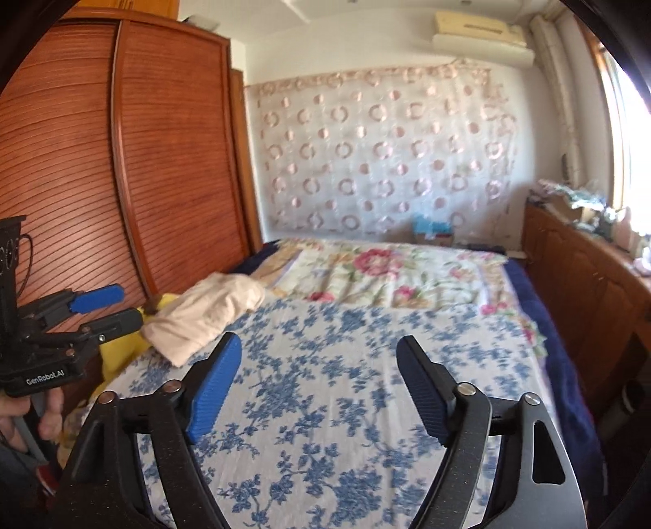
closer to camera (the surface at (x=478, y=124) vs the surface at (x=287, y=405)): The surface at (x=287, y=405).
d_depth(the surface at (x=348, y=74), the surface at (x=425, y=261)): 35.5cm.
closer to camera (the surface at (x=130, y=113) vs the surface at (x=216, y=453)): The surface at (x=216, y=453).
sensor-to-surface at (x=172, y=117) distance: 80.1cm.
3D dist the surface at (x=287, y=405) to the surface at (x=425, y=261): 112.3cm.
